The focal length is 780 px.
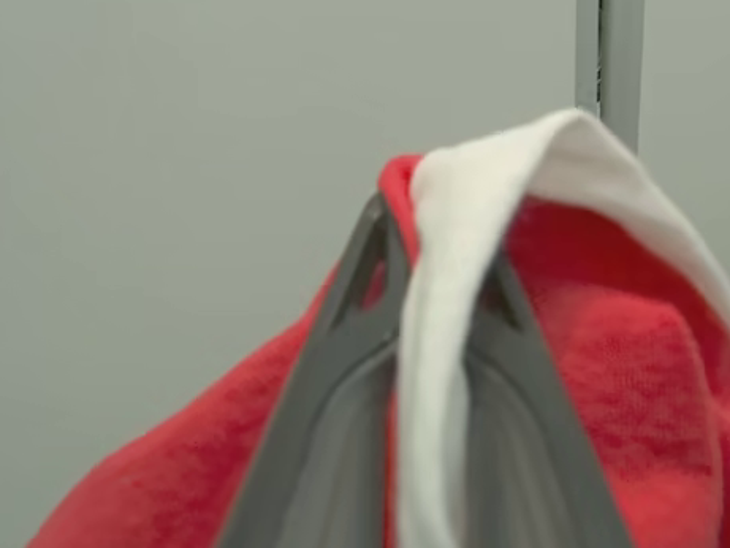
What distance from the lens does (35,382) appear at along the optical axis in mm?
606

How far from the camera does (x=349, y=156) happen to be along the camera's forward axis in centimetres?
64.6

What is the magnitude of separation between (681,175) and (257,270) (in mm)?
470

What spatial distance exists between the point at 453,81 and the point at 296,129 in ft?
0.488

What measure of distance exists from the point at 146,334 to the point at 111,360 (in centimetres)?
3.3

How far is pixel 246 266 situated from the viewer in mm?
644

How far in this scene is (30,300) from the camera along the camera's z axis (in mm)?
584

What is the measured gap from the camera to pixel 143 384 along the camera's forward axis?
641 mm

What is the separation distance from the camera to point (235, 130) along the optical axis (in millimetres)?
597

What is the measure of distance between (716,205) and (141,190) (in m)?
0.617

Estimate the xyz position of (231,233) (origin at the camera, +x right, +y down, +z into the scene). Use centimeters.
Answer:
(-10.6, -3.4, 62.9)

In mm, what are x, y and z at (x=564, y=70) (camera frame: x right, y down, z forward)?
(190, -193, 708)

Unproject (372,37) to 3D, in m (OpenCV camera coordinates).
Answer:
(0.008, -0.193, 0.613)

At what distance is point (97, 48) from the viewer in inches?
21.10

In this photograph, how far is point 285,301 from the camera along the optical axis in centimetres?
66.7

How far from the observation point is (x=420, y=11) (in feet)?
2.040
